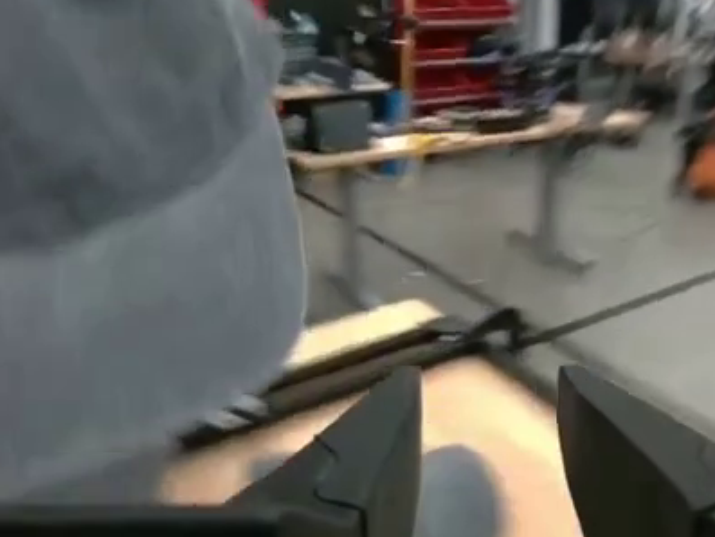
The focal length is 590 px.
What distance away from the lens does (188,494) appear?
1.893ft

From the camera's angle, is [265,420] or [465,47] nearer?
[265,420]

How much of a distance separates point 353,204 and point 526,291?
3.224 feet

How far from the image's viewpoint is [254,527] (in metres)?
0.036

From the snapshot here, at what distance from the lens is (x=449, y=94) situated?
5817 millimetres

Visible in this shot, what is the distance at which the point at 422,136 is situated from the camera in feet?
8.584

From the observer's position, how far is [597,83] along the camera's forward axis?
5617mm

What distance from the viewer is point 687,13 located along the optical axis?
494.4 cm

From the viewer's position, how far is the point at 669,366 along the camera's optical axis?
2177 mm

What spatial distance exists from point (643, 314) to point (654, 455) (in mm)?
2849

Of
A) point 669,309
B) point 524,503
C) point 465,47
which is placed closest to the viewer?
point 524,503

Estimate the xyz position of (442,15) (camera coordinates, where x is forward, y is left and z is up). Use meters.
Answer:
(5.727, -0.846, 2.482)

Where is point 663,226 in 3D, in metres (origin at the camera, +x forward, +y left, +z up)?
(3.639, -2.028, 0.283)

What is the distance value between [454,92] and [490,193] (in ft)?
5.780

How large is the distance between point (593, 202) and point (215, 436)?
4.049 m

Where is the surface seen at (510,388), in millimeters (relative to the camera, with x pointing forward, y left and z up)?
(676, -184, -144)

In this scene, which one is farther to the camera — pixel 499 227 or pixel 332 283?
pixel 499 227

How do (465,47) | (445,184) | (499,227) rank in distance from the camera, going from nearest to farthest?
(499,227) < (445,184) < (465,47)

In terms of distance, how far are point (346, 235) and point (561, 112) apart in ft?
4.409

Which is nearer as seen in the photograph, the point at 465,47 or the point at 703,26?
the point at 703,26

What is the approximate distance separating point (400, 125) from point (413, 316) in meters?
2.059

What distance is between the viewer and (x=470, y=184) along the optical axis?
479.8 cm

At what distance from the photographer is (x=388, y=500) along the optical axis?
0.070 m
